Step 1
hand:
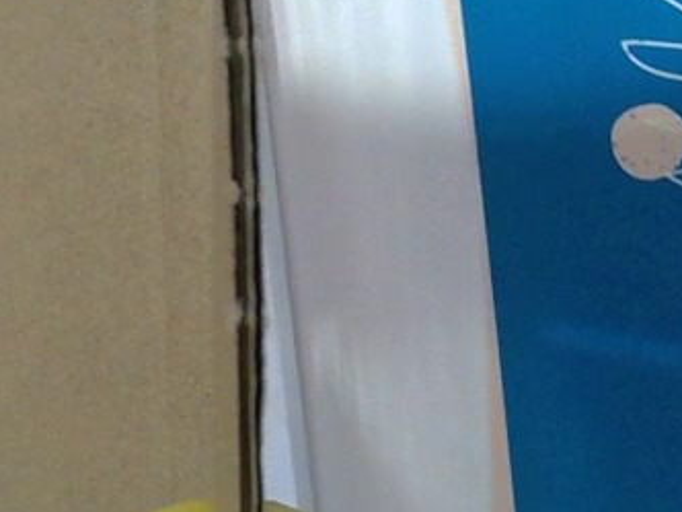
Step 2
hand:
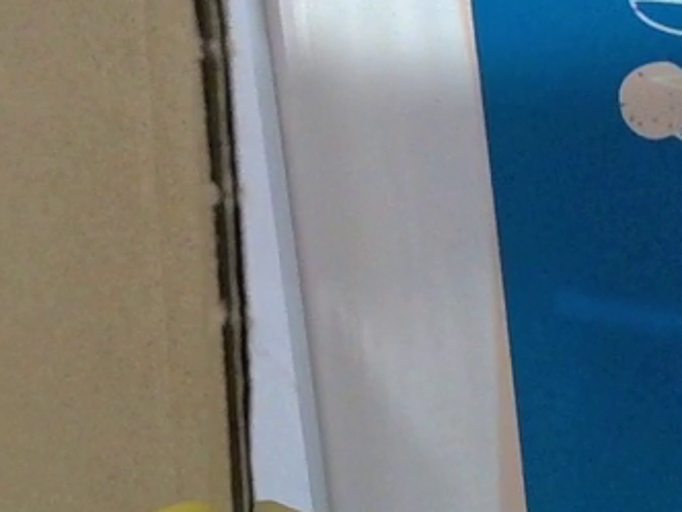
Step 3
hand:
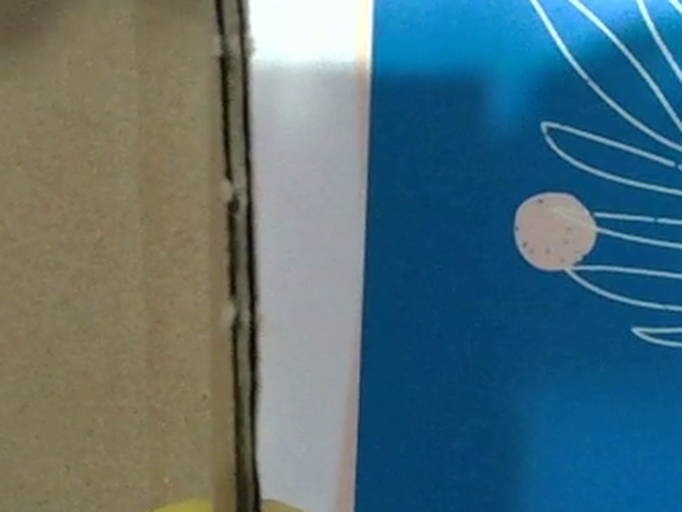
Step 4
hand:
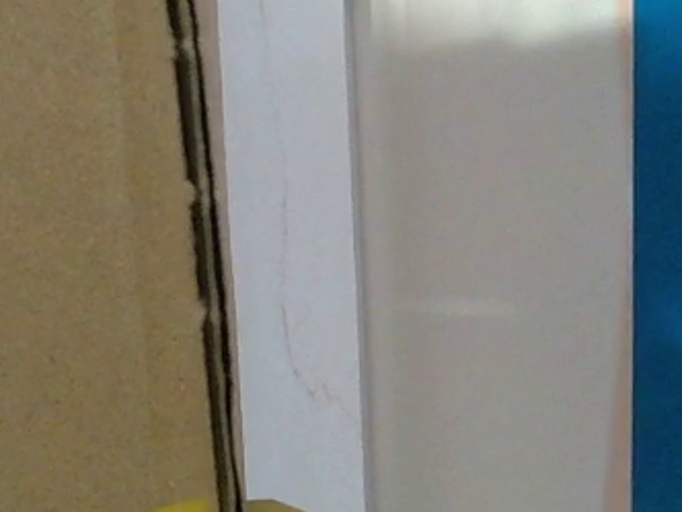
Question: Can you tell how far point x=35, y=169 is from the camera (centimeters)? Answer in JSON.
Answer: {"estimate_cm": 13.7}

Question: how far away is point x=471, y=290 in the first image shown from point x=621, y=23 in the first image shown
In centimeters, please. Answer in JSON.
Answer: {"estimate_cm": 15.8}

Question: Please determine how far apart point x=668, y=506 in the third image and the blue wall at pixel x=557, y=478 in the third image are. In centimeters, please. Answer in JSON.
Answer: {"estimate_cm": 4.6}

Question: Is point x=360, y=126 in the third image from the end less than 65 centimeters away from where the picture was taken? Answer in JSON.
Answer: {"estimate": true}

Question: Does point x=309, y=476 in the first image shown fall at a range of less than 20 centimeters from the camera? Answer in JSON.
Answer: {"estimate": false}

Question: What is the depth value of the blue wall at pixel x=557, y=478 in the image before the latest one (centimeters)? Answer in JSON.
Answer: {"estimate_cm": 39.2}

